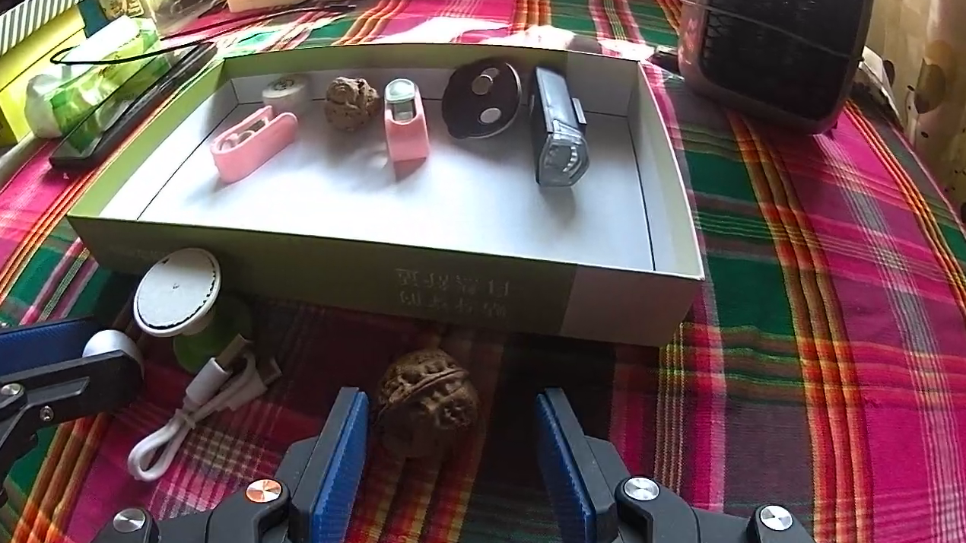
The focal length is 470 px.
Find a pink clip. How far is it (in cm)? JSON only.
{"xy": [253, 141], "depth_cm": 20.7}
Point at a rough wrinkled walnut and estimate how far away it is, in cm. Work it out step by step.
Pixel: (427, 402)
Edges: (388, 370), (457, 440)
Size in the image = sqrt((457 - 388)^2 + (440 - 370)^2) = 98 px
Physical size: about 2.6 cm
Depth = focal length * physical size / size in the image = 470 * 2.6 / 98 = 12.5 cm
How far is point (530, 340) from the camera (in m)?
0.150
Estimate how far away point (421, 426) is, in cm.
11.7
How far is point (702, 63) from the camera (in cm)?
22.5
